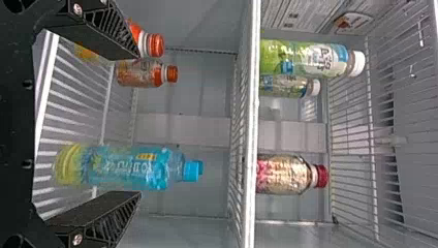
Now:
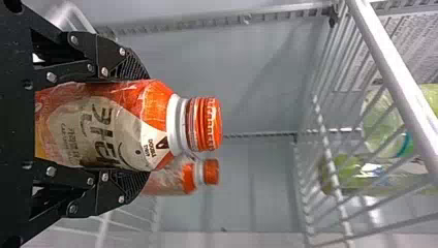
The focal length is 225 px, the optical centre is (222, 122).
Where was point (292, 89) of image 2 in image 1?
[232, 22]
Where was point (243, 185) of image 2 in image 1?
[196, 87]
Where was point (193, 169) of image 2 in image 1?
[161, 72]
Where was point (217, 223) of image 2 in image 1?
[176, 109]
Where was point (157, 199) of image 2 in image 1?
[135, 90]
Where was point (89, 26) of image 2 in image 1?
out of view
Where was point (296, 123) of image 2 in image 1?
[237, 46]
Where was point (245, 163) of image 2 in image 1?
[199, 71]
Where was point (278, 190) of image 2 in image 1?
[220, 92]
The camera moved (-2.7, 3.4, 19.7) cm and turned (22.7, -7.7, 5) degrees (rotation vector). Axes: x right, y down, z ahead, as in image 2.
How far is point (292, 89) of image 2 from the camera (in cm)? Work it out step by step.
Match in image 1: (232, 22)
Lens distortion: small
Corrected for the turn = (232, 22) rotated by (-22.7, 7.7, -5) degrees = (256, 115)
Disparity in x = 256 − 292 = -36 px
Pixels from centre = 256 − 222 = 34 px
Depth = (focal length × move right − pixels from centre × move ahead) ÷ disparity = (225 × (-2.7) − 34 × 19.7) ÷ (-36) = (-607.5 − 669.8) ÷ (-36) = -1277.3 ÷ (-36) = 35.5 cm
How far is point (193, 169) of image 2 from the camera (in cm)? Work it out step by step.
Match in image 1: (161, 72)
Lens distortion: small
Corrected for the turn = (161, 72) rotated by (-22.7, 7.7, -5) degrees = (193, 167)
Disparity in y = 167 − 169 = -2 px, too small to triangulate
Depth ≈ 30.6 cm
